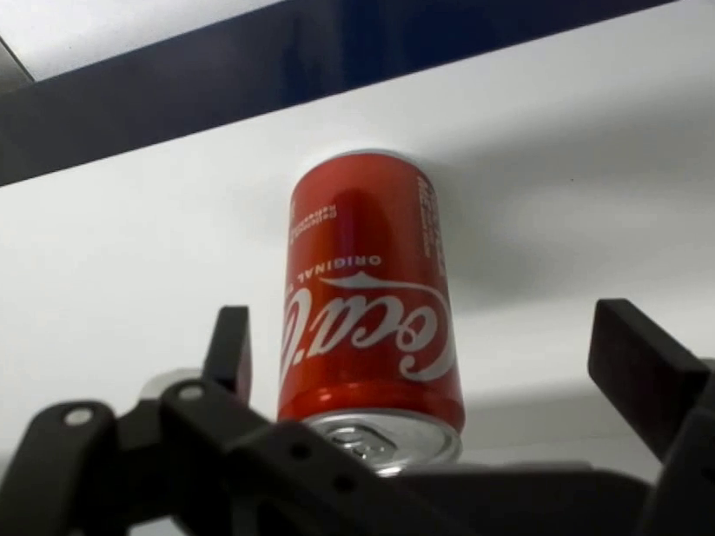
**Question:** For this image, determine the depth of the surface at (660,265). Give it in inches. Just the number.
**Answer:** 11.4

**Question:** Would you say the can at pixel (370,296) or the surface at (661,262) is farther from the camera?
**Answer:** surface at (661,262)

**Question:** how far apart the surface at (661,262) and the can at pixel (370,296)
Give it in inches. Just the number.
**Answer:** 6.3

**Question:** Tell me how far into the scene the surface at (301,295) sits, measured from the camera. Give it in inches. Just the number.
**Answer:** 7.9

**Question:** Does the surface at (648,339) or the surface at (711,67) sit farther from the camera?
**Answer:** surface at (711,67)

